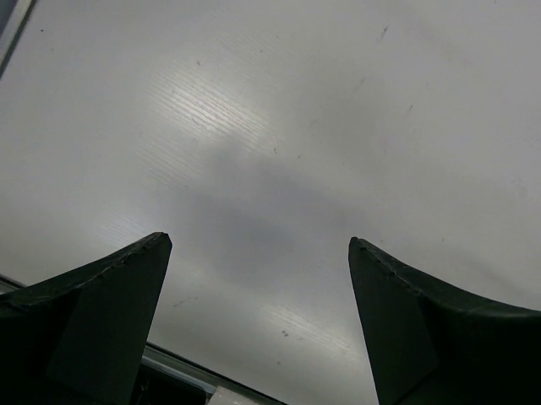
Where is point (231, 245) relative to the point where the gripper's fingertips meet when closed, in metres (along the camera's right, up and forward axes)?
(-0.038, -0.028, 0.222)

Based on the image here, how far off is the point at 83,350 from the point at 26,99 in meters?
0.336

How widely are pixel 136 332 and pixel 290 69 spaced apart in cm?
30.3

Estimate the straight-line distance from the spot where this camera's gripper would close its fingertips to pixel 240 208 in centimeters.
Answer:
21.8

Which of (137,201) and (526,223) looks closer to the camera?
(137,201)

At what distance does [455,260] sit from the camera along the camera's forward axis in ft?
1.337

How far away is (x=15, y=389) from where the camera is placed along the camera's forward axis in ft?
0.217

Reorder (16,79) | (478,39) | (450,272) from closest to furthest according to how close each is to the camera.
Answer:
(16,79) < (478,39) < (450,272)

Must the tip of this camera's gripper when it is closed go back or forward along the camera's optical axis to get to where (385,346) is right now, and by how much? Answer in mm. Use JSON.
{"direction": "back", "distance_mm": 49}

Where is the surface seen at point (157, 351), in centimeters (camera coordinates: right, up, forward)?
(-13.2, -17.1, 38.6)

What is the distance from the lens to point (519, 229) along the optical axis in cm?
41.1

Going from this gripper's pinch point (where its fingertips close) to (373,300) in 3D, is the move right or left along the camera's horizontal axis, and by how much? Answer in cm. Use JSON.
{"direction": "right", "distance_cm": 4.1}

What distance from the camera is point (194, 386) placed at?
15.58 inches

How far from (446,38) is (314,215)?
241 mm

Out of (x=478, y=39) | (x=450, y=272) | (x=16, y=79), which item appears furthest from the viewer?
(x=450, y=272)

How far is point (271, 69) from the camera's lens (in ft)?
1.125

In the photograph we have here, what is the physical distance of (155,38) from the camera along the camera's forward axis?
325 millimetres

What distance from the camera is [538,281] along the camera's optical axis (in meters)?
0.428

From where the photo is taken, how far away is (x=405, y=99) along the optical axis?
365 millimetres

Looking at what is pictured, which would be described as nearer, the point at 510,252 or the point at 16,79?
the point at 16,79

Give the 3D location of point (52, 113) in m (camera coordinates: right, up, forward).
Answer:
(-0.216, 0.092, 0.326)

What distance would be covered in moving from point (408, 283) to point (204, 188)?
291mm

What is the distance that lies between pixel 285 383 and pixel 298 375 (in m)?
0.019

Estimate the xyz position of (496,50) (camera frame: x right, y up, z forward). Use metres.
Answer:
(0.253, 0.174, 0.367)

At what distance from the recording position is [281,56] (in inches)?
13.45

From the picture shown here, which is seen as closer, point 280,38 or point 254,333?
point 280,38

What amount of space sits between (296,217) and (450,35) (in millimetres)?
261
